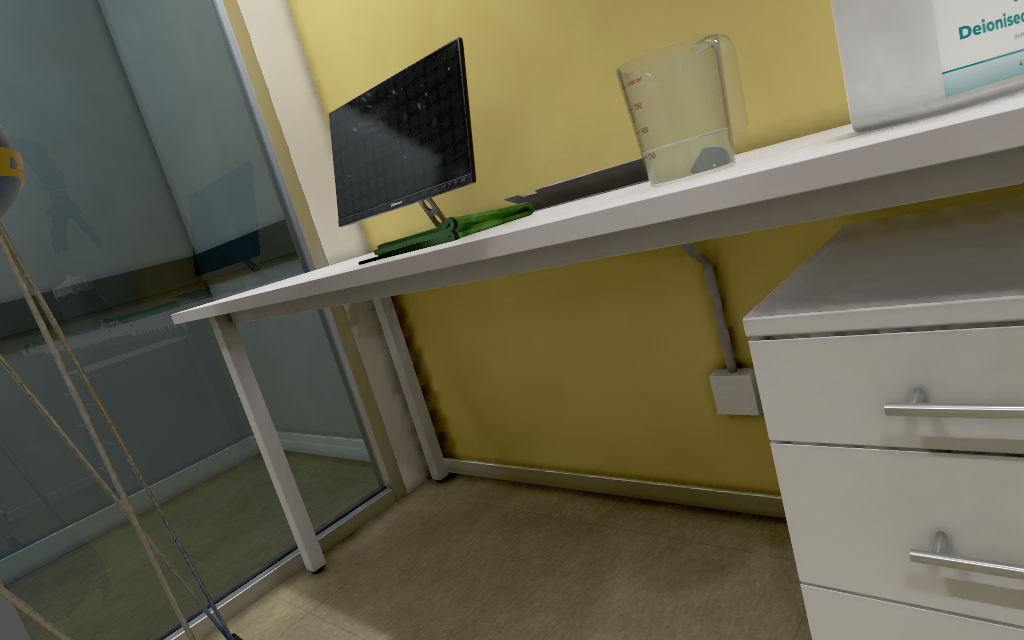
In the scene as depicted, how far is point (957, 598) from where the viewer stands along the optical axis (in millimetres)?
586

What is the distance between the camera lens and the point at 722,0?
102.2 centimetres

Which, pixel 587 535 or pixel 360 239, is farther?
pixel 360 239

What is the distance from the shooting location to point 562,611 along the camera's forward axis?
1.174 meters

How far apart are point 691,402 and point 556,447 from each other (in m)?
0.445

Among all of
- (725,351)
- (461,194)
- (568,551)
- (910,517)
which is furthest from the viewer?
(461,194)

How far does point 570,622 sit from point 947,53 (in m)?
1.049

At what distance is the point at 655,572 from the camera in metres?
1.208

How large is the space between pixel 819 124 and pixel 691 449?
72.2cm

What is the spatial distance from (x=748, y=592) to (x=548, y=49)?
1.125 meters

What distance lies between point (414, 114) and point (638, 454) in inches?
37.25

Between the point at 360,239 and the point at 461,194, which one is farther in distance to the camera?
the point at 360,239

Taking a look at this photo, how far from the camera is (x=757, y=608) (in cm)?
104.2

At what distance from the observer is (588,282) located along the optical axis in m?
1.386

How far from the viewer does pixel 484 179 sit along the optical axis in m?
1.481

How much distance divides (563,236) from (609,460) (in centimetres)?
100.9

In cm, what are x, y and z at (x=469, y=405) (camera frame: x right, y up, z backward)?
(-12.7, -25.6, -180.4)

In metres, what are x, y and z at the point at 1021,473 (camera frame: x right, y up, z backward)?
(0.439, -0.132, -0.519)

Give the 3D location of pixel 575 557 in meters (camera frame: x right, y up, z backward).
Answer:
(0.140, -0.525, -1.331)

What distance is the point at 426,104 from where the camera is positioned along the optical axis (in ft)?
4.257

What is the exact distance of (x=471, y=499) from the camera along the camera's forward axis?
1.741 meters

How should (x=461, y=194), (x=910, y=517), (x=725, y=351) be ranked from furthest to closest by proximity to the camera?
(x=461, y=194)
(x=725, y=351)
(x=910, y=517)

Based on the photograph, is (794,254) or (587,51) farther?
(587,51)
